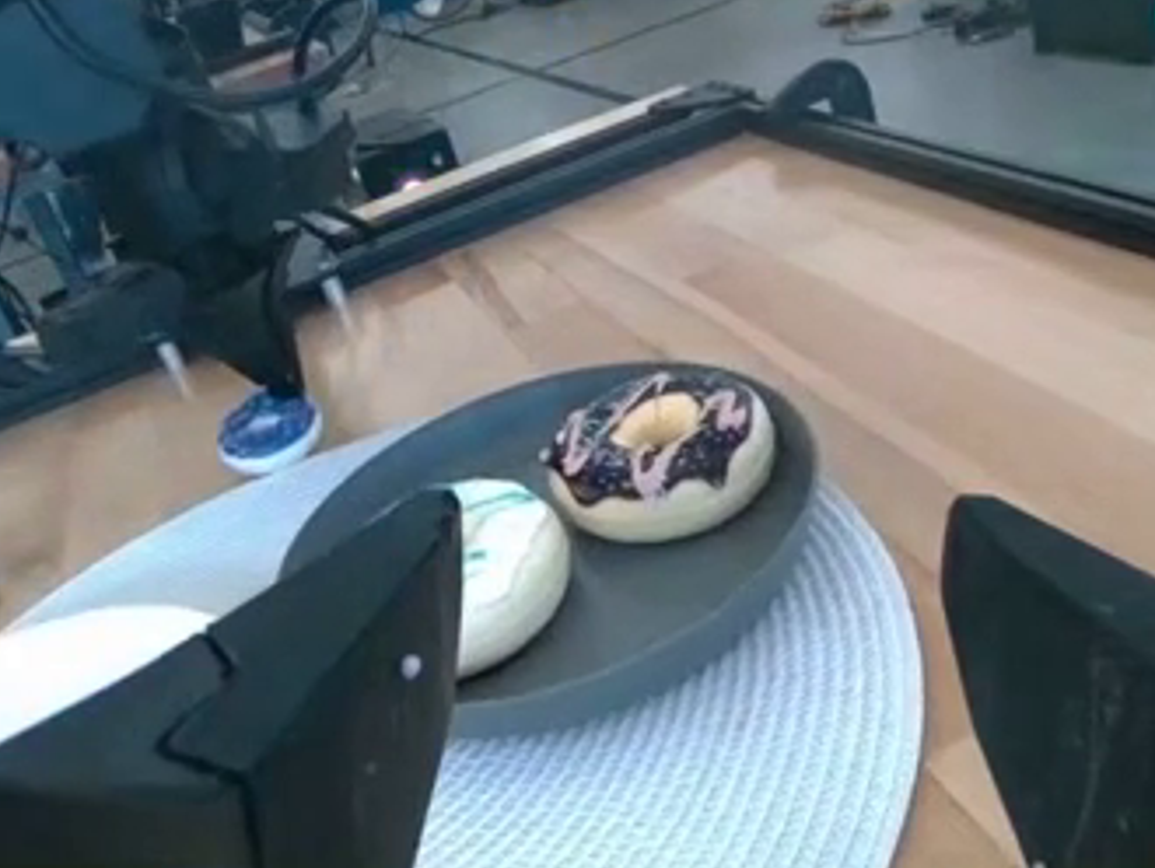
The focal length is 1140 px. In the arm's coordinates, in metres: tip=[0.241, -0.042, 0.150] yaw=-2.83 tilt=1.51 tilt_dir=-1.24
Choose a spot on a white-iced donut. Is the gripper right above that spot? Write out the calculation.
White-iced donut: pixel (512, 530)
Going straight down, the gripper lands: below the image
Error right in the image ≈ -0.075 m
Error up in the image ≈ 0.213 m
Image right, in the arm's axes = (cos(yaw), sin(yaw)) = (cos(-2.83), sin(-2.83)) = (-0.952, -0.307)
Image up, in the arm's axes = (-sin(yaw), cos(yaw)) = (0.307, -0.952)
Move = error right × image right + error up × image up = -0.075 × (-0.952, -0.307) + 0.213 × (0.307, -0.952) = (0.137, -0.180) m
Goal = tip + move = (0.241, -0.042) + (0.137, -0.180) = (0.378, -0.222) m
Length of the move = √(0.137² + (-0.180)²) = 0.226 m
Lined up (within 0.02 m)? 0.226 ≥ 0.02, so no
